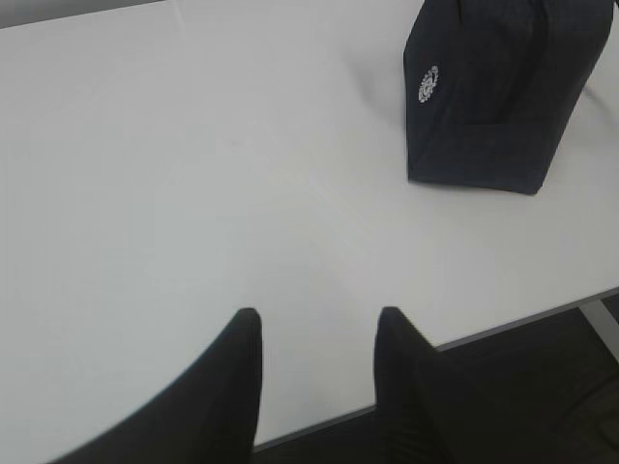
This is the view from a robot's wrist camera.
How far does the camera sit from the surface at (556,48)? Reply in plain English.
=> The distance from the camera to the surface at (556,48) is 13.0 in.
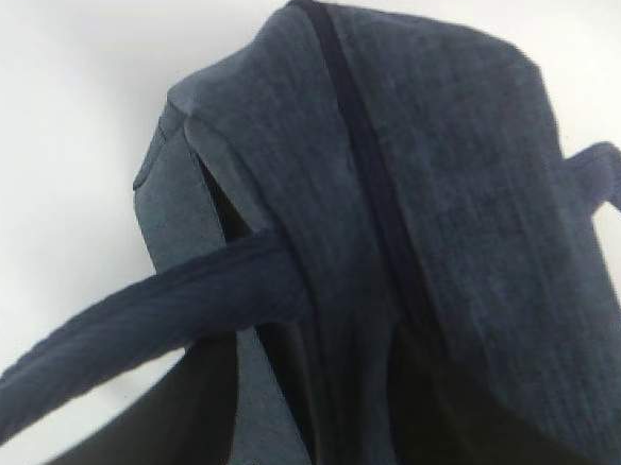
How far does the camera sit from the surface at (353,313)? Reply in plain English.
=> The distance from the camera to the surface at (353,313) is 4.5 in.
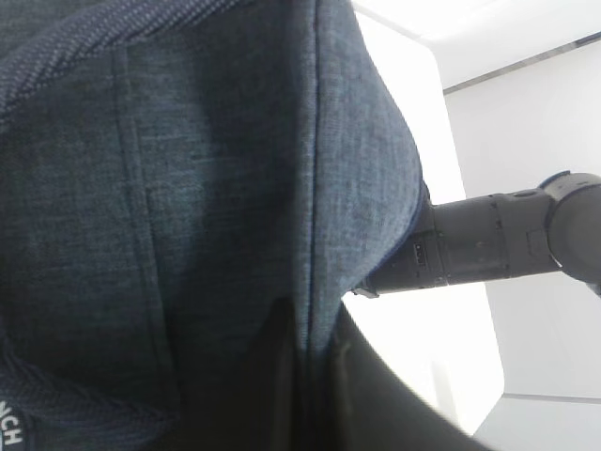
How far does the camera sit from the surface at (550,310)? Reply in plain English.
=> The distance from the camera to the surface at (550,310) is 32.0 in.
